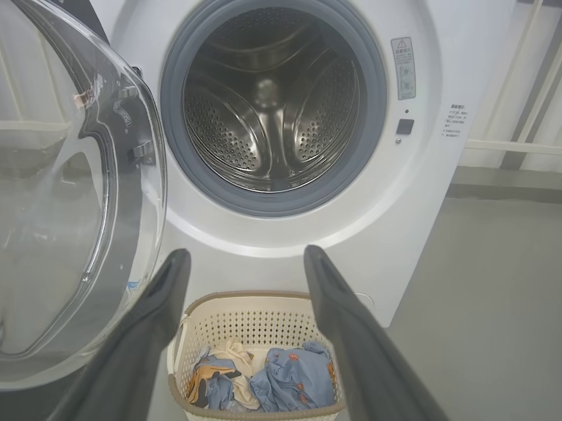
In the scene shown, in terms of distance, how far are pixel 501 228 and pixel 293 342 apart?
38.50 inches

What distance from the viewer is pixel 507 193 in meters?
1.381

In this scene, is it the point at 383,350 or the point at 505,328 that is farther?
the point at 505,328

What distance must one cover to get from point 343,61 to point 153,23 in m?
0.254

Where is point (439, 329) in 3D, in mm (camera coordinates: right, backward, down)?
(362, -700, 275)

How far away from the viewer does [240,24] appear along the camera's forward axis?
1.182 ft

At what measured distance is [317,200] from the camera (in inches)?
19.77

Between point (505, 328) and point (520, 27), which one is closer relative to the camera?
point (505, 328)

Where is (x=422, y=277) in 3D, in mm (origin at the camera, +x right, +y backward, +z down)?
(397, -857, 190)

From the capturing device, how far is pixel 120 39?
337mm

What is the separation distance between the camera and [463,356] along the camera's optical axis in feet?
2.094

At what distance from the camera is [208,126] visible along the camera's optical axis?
44.4 cm

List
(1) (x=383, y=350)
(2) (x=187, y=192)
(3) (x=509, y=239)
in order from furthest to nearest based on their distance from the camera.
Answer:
(3) (x=509, y=239), (2) (x=187, y=192), (1) (x=383, y=350)

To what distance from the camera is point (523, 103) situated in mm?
1298

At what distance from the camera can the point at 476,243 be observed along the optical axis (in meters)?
1.038

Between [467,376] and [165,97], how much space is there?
749 mm

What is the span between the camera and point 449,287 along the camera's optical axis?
828 mm

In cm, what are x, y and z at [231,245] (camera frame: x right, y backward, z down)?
(-9.1, -52.8, 6.6)

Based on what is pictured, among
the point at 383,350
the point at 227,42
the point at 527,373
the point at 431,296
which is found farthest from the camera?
the point at 431,296

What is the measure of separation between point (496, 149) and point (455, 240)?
2.134 feet

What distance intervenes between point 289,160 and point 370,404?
1.458ft

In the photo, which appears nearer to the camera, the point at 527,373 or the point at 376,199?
the point at 376,199

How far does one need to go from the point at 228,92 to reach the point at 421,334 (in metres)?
0.654
